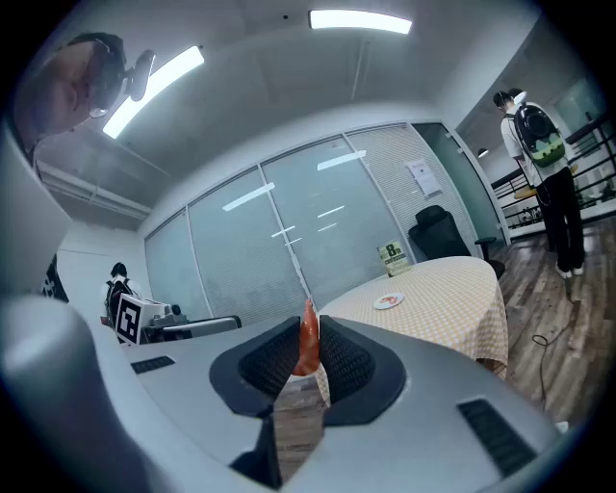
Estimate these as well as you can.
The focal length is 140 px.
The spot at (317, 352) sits 0.3 ft from the camera.
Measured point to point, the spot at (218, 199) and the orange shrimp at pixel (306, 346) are 6.3 ft apart.
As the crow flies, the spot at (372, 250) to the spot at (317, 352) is 4.5 ft.
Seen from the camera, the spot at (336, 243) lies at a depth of 4.5 ft.
